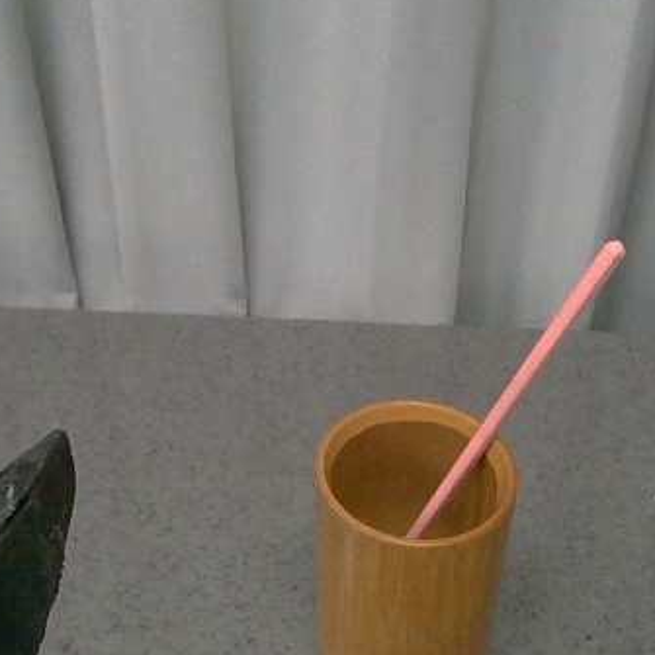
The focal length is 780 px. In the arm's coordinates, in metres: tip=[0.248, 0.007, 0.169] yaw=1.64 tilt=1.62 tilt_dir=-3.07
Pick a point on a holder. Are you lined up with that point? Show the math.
Holder: at (411, 587)
Going straight down, the gripper lands: below the picture
Offset right in the picture ≈ 0.023 m
Offset up in the picture ≈ 0.129 m
Picture right, in the arm's axes = (cos(yaw), sin(yaw)) = (cos(1.64), sin(1.64)) = (-0.069, 0.998)
Picture up, in the arm's axes = (-sin(yaw), cos(yaw)) = (-0.998, -0.069)
Move = offset right * picture right + offset up * picture up = 0.023 * (-0.069, 0.998) + 0.129 * (-0.998, -0.069) = (-0.130, 0.014) m
New position = tip + move = (0.248, 0.007) + (-0.130, 0.014) = (0.118, 0.021) m
Length of the move = sqrt((-0.130)^2 + 0.014^2) = 0.131 m
Lined up (within 0.02 m)? 0.131 >= 0.02, so no
